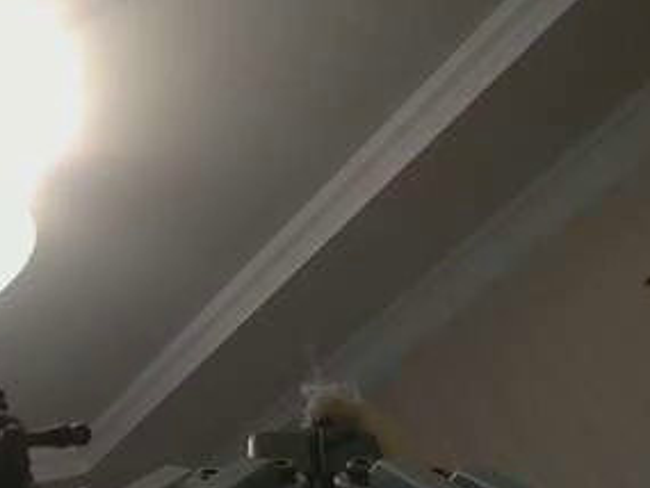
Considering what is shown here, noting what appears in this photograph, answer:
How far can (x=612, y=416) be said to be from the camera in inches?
144.23

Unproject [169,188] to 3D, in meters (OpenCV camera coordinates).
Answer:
(-0.498, -0.180, 2.839)

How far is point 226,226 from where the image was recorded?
320.6 centimetres

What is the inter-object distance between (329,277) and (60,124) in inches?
60.92

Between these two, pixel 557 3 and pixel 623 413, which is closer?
pixel 557 3

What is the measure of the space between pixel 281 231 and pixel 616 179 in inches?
54.57

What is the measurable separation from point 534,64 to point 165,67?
1.285 meters

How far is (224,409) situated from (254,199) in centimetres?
160.2

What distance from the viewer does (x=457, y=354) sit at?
4.130 meters

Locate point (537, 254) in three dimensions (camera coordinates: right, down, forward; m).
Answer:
(0.905, 0.043, 3.894)

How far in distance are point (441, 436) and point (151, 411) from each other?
1.335 m

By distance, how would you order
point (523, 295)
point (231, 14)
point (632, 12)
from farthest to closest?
point (523, 295)
point (632, 12)
point (231, 14)

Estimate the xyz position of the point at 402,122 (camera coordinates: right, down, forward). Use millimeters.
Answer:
(265, -423, 3111)

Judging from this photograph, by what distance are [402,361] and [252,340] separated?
0.856 metres

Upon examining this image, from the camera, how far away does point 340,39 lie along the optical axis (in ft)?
8.565

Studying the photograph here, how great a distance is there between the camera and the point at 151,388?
3913mm

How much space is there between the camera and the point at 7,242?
80.69 inches

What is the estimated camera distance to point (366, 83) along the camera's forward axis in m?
2.854

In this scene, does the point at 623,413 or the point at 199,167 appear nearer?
the point at 199,167

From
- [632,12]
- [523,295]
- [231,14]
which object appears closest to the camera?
[231,14]

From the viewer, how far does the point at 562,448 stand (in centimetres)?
379.5

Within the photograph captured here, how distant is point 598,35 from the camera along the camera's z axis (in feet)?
9.904

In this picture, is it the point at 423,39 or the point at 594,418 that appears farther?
the point at 594,418
